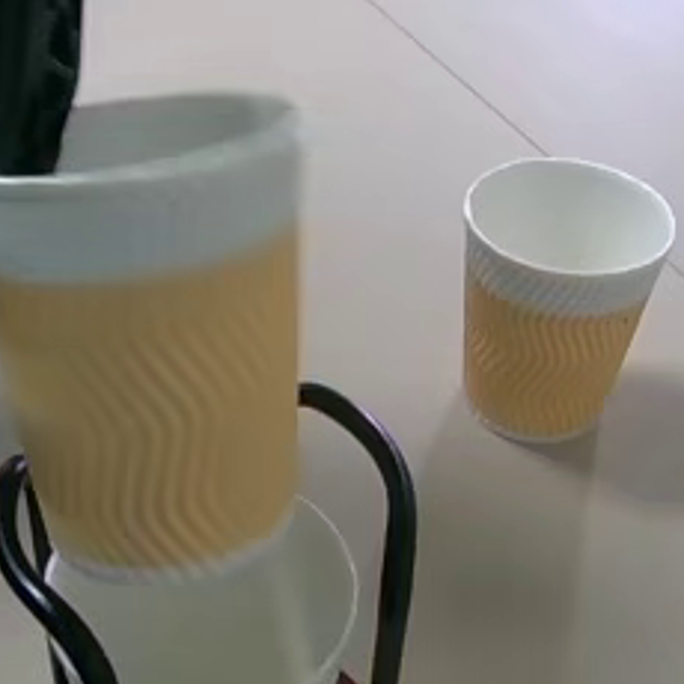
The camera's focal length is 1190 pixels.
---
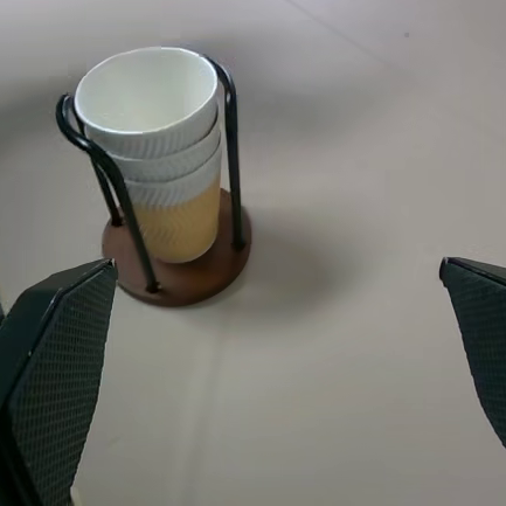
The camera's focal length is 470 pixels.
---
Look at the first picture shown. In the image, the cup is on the right.
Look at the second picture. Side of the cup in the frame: left.
